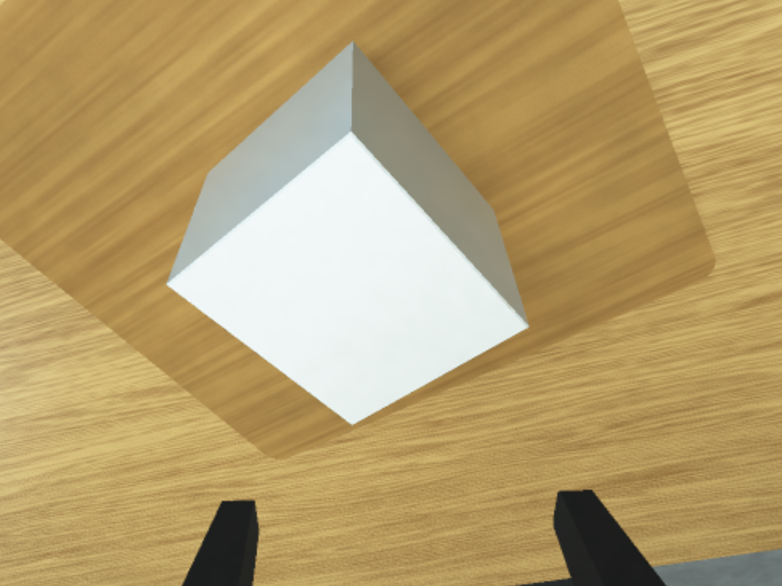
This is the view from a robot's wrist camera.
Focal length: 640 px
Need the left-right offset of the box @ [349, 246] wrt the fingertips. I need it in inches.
left: 0.4 inches
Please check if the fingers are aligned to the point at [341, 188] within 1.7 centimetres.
no
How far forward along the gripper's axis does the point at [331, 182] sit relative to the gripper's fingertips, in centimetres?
10.1 centimetres
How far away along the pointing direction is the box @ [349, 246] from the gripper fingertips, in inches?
4.2 inches
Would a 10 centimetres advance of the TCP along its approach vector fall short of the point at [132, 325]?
yes
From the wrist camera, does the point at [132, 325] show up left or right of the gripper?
left
